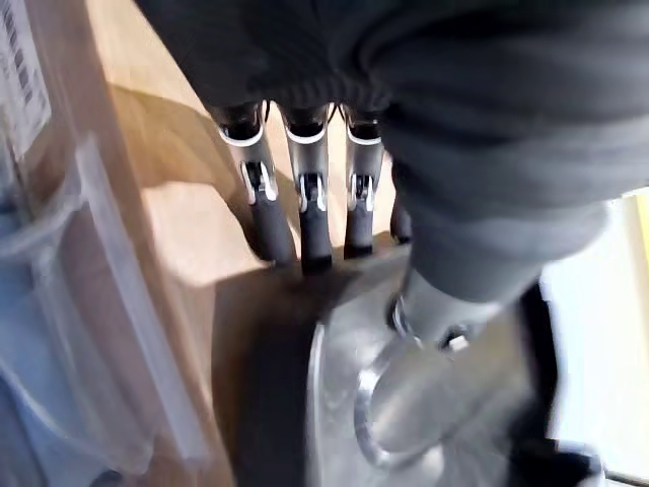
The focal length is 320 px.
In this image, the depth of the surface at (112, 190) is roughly 0.129 meters.
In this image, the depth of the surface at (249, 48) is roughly 0.064 meters.
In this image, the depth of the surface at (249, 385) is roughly 0.122 meters.
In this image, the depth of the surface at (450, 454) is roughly 0.169 meters.
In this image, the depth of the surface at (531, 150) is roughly 0.050 meters.
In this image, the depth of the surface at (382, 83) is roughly 0.058 meters.
